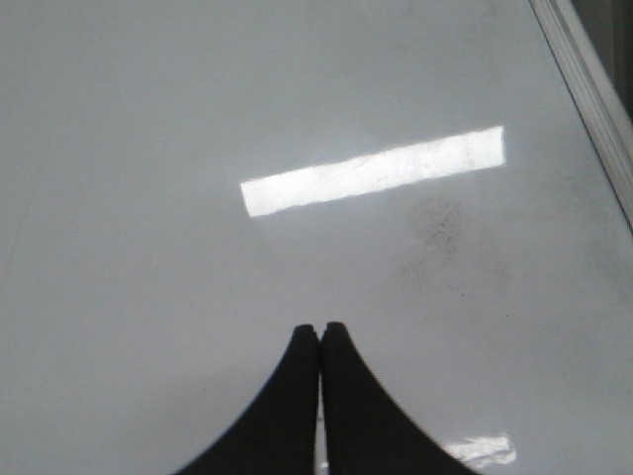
depth to pixel (79, 224) (centimeters) = 25.1
true distance pixel (593, 312) to pixel (79, 224) (centimeters) = 24.6
pixel (298, 72) depth (centimeters) = 26.7
farther item, pixel (58, 54) vs pixel (611, 290) = pixel (58, 54)
camera depth of pixel (379, 253) (centimeters) = 22.5
pixel (440, 400) z distance from camera (centimeters) = 20.0
measured depth of pixel (593, 312) (centimeters) = 20.4
